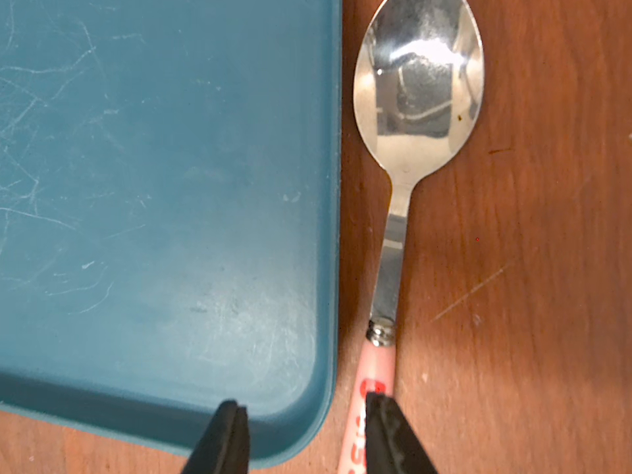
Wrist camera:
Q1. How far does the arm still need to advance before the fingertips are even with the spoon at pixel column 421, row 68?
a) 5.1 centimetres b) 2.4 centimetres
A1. a

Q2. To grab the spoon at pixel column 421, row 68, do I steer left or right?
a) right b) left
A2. a

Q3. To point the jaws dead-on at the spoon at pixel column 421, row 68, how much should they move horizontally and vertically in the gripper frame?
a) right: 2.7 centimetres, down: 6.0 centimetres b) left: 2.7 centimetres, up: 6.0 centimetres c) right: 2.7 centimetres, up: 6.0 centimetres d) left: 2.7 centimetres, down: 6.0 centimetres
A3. c

